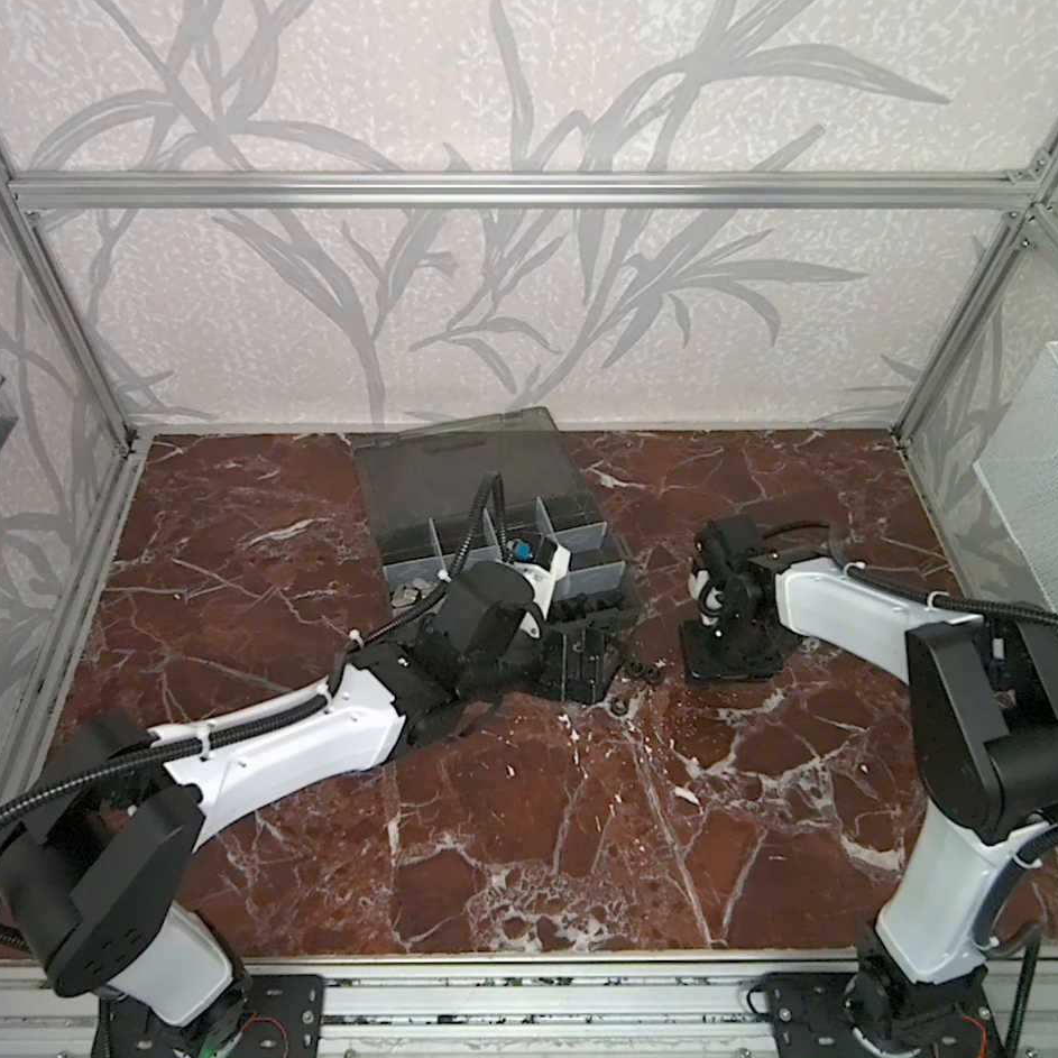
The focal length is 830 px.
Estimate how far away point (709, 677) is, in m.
0.881
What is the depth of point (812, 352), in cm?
119.2
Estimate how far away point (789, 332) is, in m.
1.166
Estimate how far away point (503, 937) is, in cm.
80.3
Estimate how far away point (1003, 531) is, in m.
0.879
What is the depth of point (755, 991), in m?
0.758
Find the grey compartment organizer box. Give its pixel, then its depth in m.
(419, 525), 1.055 m
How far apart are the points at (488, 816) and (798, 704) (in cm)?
38.6
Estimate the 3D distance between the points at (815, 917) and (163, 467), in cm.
99.8
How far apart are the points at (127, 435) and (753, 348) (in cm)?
94.0
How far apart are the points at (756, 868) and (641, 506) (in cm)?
48.6
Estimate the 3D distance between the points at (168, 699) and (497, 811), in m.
0.405
